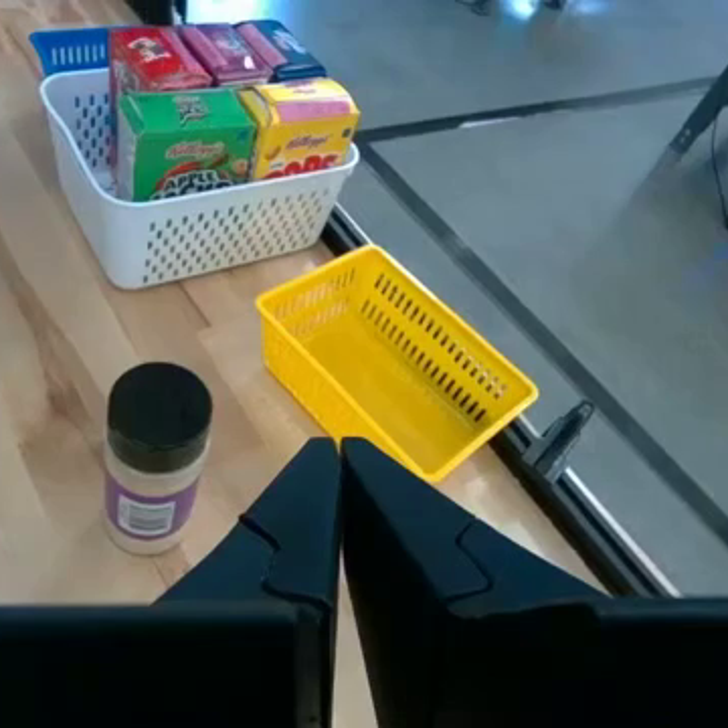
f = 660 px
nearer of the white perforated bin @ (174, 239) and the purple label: The purple label.
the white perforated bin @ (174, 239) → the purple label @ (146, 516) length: 0.187 m.
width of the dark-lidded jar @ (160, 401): 0.043 m.
